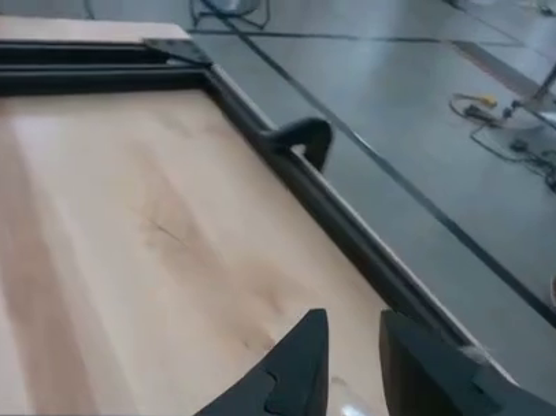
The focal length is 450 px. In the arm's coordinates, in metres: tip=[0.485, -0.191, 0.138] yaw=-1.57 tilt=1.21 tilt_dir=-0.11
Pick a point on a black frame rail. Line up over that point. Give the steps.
Black frame rail: at (323, 205)
Going straight down, the gripper lands: below the picture
Offset right in the picture ≈ 0.038 m
Offset up in the picture ≈ 0.232 m
Picture right, in the arm's axes = (cos(yaw), sin(yaw)) = (cos(-1.57), sin(-1.57)) = (0.001, -1.000)
Picture up, in the arm's axes = (-sin(yaw), cos(yaw)) = (1.000, 0.001)
Move = offset right × picture right + offset up × picture up = 0.038 × (0.001, -1.000) + 0.232 × (1.000, 0.001) = (0.232, -0.038) m
Target = tip + move = (0.485, -0.191) + (0.232, -0.038) = (0.717, -0.229) m
Length of the move = √(0.232² + (-0.038)²) = 0.235 m
Lined up before moving (within 0.02 m)? 0.235 ≥ 0.02, so no
